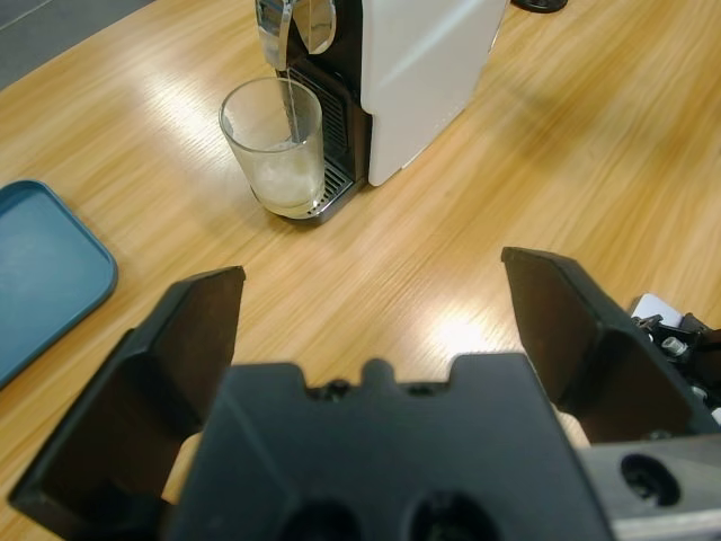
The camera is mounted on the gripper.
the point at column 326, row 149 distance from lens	31.9 centimetres.
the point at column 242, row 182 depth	34.7 centimetres.
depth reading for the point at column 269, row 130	29.6 centimetres.
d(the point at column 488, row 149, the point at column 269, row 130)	24.3 centimetres.
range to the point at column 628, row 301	32.9 centimetres.
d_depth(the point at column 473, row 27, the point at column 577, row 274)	19.1 centimetres.
